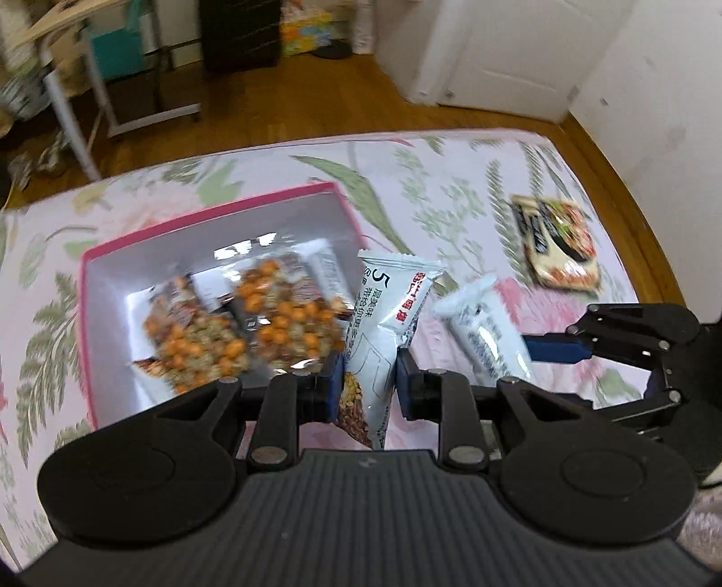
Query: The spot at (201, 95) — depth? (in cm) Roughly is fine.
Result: about 113 cm
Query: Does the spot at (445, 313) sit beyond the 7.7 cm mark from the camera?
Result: yep
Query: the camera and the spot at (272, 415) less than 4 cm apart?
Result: nope
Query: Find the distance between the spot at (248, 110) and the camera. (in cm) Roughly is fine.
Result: about 113 cm
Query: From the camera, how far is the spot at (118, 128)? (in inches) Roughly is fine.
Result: about 36 in
